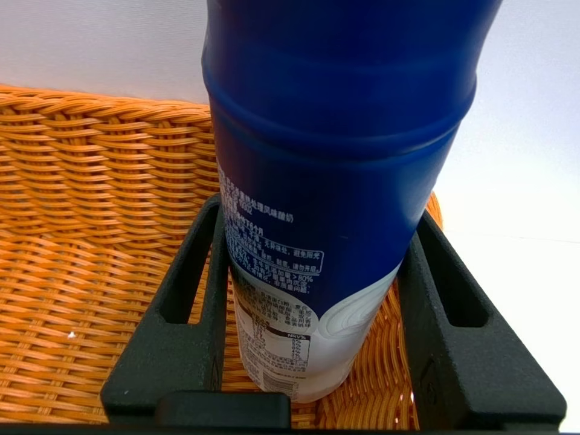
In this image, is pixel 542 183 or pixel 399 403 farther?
pixel 542 183

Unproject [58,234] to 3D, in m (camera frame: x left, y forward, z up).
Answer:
(0.135, 0.222, -0.010)

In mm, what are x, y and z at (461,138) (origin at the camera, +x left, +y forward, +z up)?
(-90, 209, 42)

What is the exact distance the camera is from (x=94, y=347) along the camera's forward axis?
0.620ft

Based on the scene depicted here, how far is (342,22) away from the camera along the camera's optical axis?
0.048 m

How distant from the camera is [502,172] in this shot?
22.9 cm

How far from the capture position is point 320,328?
0.317 feet

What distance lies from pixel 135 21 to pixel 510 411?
17.9cm

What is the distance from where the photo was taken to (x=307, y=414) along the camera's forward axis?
0.609 ft

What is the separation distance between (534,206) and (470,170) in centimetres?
6.1

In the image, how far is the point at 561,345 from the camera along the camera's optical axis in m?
0.231

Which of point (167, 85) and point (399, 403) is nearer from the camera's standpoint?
point (399, 403)

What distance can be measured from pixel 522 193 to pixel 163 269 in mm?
219

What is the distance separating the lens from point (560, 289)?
25.4 cm

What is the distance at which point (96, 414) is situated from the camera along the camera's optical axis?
17.1 cm

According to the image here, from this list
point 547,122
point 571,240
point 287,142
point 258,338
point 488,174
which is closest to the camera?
point 287,142

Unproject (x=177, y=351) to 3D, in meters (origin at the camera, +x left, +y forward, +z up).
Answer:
(0.020, 0.068, -0.024)

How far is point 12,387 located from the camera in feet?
0.567

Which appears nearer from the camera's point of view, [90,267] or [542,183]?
[90,267]

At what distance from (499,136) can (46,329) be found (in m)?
0.253

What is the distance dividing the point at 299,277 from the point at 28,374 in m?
0.168

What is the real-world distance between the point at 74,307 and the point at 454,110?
0.676 feet

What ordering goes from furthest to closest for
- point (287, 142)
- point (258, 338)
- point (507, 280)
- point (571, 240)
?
point (571, 240), point (507, 280), point (258, 338), point (287, 142)
